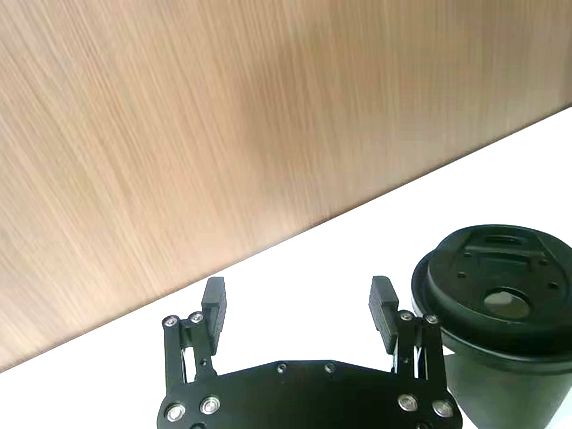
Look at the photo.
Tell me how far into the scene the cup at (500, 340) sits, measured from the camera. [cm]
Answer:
14.9 centimeters.
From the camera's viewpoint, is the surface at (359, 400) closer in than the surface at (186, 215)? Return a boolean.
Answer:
true
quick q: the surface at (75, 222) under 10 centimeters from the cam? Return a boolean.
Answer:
false
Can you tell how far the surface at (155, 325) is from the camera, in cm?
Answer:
34.3 centimeters.
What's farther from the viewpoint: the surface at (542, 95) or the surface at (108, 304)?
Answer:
The surface at (542, 95) is deeper.
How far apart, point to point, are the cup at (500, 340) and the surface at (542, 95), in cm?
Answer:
~57.1 centimeters
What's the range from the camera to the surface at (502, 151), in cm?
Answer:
It's about 50.2 centimeters away.
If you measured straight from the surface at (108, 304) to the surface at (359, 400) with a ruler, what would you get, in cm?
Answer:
Approximately 33.0 centimeters.
